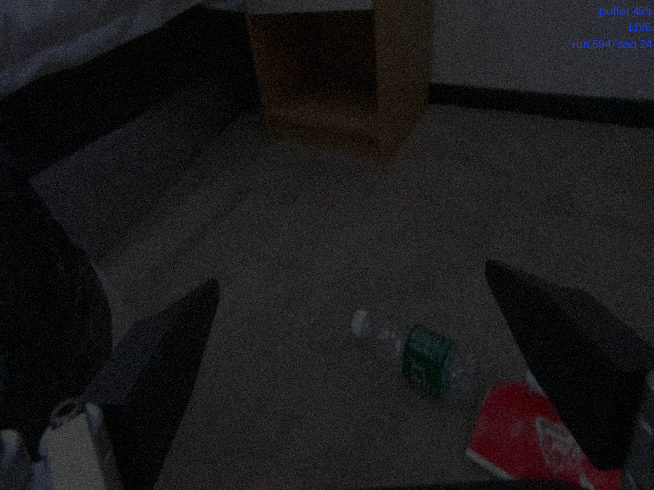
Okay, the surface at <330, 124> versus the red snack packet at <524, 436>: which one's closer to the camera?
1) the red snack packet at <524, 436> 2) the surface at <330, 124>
1)
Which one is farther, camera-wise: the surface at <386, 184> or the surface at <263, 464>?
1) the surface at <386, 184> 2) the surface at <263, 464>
1)
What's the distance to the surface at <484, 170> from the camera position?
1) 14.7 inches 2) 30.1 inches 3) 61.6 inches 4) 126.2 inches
2)
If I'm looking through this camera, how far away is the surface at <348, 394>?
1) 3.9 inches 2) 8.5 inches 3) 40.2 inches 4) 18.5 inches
4)
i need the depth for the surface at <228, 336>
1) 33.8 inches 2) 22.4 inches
2)
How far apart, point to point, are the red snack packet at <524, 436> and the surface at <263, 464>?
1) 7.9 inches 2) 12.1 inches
2)
